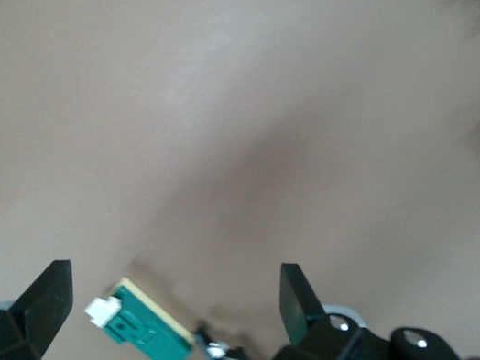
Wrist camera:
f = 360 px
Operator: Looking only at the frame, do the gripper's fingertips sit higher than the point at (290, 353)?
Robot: Yes.
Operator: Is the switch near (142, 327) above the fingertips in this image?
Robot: No.
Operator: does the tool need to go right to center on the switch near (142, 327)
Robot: No
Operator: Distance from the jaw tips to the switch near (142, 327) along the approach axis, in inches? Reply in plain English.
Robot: The remaining forward travel before the fingers are even with the switch near (142, 327) is 8.8 inches.
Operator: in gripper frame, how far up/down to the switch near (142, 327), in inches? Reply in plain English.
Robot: In gripper coordinates, the vertical correction needed to align with the switch near (142, 327) is 7.1 inches down.
